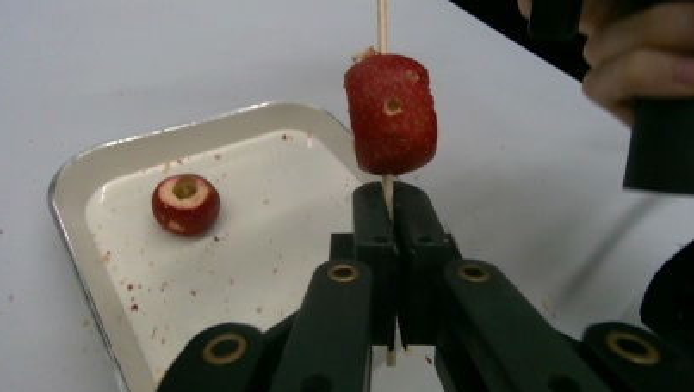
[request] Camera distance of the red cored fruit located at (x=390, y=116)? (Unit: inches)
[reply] 3.3
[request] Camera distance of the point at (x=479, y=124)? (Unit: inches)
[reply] 12.0
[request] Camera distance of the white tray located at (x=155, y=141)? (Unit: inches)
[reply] 7.7
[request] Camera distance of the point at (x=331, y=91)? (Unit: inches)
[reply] 11.5
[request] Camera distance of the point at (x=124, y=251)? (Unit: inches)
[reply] 6.5
